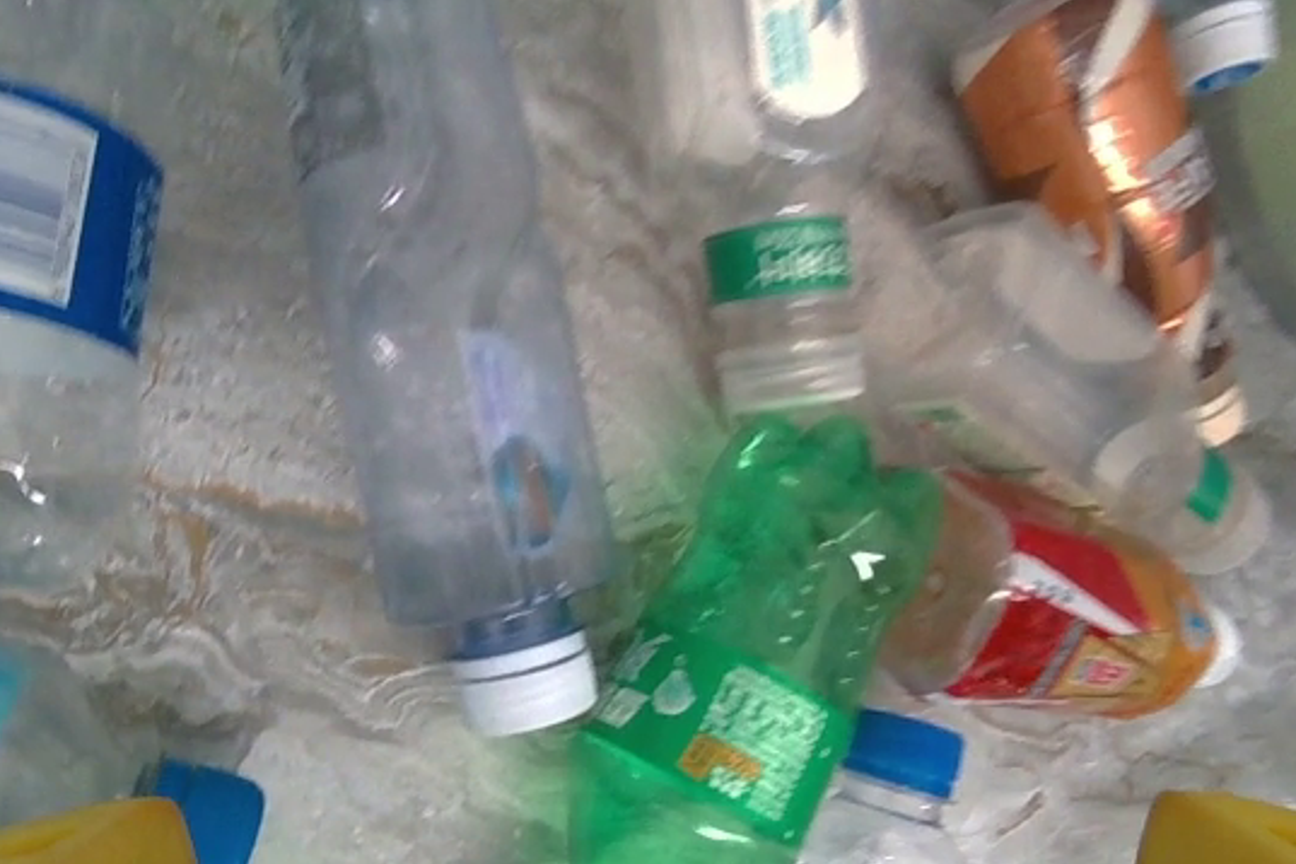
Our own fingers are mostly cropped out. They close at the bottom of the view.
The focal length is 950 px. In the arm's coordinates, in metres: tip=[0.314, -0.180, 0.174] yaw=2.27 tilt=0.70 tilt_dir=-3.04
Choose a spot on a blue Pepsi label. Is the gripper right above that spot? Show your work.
Blue Pepsi label: at (10, 201)
Going straight down, the gripper lands at: (387, 703)
Error right in the image ≈ -0.077 m
Error up in the image ≈ 0.095 m
Image right, in the arm's axes = (cos(yaw), sin(yaw)) = (cos(2.27), sin(2.27)) = (-0.644, 0.765)
Image up, in the arm's axes = (-sin(yaw), cos(yaw)) = (-0.765, -0.644)
Move = error right * image right + error up * image up = -0.077 * (-0.644, 0.765) + 0.095 * (-0.765, -0.644) = (-0.023, -0.120) m
New position = tip + move = (0.314, -0.180) + (-0.023, -0.120) = (0.291, -0.300) m
Length of the move = sqrt((-0.023)^2 + (-0.120)^2) = 0.122 m
Lined up (within 0.02 m)? 0.122 >= 0.02, so no
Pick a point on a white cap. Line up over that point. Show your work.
White cap: at (541, 686)
Going straight down, the gripper lands at: (387, 703)
Error right in the image ≈ 0.026 m
Error up in the image ≈ 0.007 m
Image right, in the arm's axes = (cos(yaw), sin(yaw)) = (cos(2.27), sin(2.27)) = (-0.644, 0.765)
Image up, in the arm's axes = (-sin(yaw), cos(yaw)) = (-0.765, -0.644)
Move = error right * image right + error up * image up = 0.026 * (-0.644, 0.765) + 0.007 * (-0.765, -0.644) = (-0.022, 0.015) m
New position = tip + move = (0.314, -0.180) + (-0.022, 0.015) = (0.292, -0.165) m
Length of the move = sqrt((-0.022)^2 + 0.015^2) = 0.027 m
Lined up before moving (within 0.02 m)? 0.027 >= 0.02, so no
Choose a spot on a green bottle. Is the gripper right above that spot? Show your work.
Green bottle: at (713, 744)
Going straight down, the gripper lands at: (387, 703)
Error right in the image ≈ 0.060 m
Error up in the image ≈ -0.006 m
Image right, in the arm's axes = (cos(yaw), sin(yaw)) = (cos(2.27), sin(2.27)) = (-0.644, 0.765)
Image up, in the arm's axes = (-sin(yaw), cos(yaw)) = (-0.765, -0.644)
Move = error right * image right + error up * image up = 0.060 * (-0.644, 0.765) + (-0.006) * (-0.765, -0.644) = (-0.034, 0.050) m
New position = tip + move = (0.314, -0.180) + (-0.034, 0.050) = (0.280, -0.130) m
Length of the move = sqrt((-0.034)^2 + 0.050^2) = 0.060 m
Lined up (within 0.02 m)? 0.060 >= 0.02, so no
